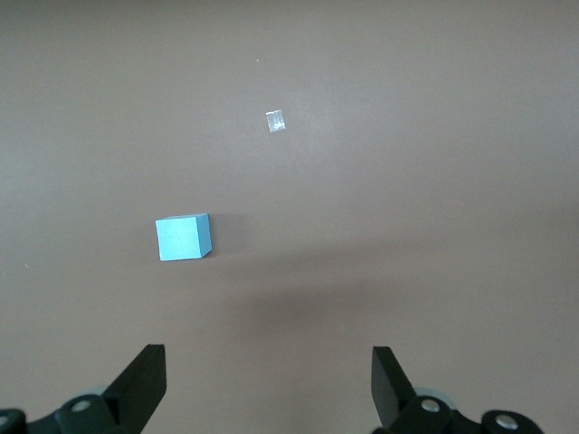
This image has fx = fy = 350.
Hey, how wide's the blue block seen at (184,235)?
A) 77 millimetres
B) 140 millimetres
A)
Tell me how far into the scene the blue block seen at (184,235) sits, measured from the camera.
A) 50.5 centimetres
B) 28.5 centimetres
A)
